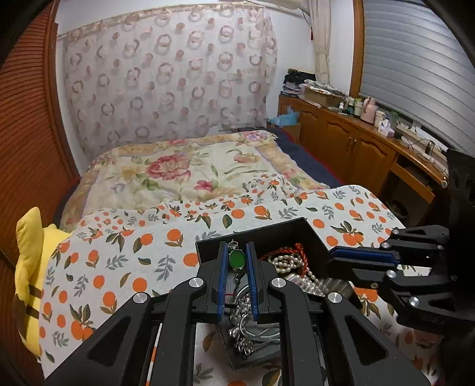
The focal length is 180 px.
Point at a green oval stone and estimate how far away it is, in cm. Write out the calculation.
Location: (236, 256)
Opposite edges: (237, 249), (237, 269)
Size in the image = 269 - 249 = 20 px
Real size ≈ 1.3 cm
Distance from the camera = focal length * real size / size in the image = 180 * 1.3 / 20 = 11.7 cm
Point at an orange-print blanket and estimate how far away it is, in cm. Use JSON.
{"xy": [118, 254], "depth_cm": 21.6}
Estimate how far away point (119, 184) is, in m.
0.79
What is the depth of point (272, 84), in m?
1.81
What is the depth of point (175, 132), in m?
1.81
